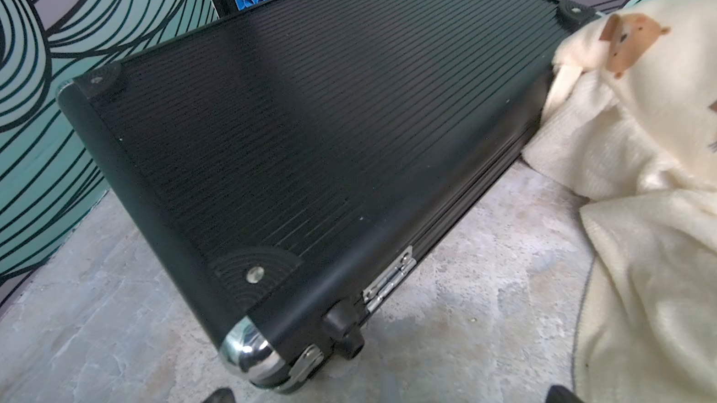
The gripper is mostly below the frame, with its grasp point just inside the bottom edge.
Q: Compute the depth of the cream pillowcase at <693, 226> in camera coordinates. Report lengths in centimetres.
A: 12.8 cm
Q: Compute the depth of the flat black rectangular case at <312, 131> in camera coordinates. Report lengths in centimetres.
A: 15.4 cm
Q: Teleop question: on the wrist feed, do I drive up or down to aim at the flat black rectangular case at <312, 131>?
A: up
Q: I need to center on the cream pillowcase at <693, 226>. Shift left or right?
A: right
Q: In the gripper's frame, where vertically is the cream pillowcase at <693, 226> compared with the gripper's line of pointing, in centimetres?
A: 2.7 cm up
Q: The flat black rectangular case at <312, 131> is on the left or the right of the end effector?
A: left
